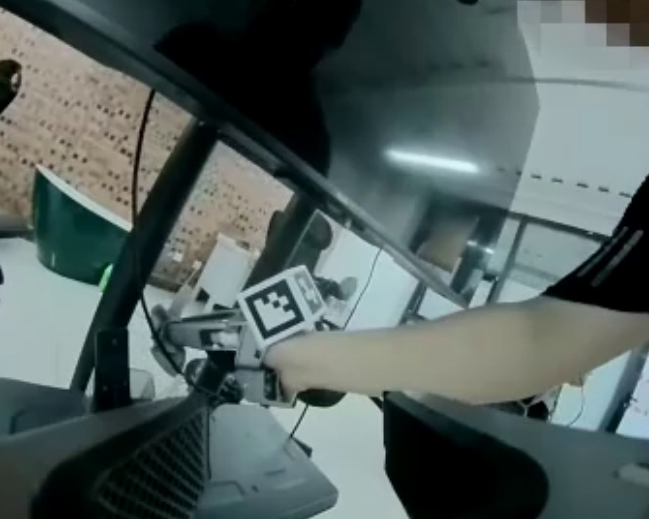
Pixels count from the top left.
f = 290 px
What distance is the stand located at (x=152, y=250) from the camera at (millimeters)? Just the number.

338

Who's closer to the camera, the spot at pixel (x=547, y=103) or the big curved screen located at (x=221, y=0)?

big curved screen located at (x=221, y=0)

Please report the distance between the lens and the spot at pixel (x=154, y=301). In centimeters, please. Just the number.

249.4

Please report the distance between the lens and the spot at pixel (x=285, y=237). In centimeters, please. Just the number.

48.8

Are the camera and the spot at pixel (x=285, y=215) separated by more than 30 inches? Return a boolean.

false

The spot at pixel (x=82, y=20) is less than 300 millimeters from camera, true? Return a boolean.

true

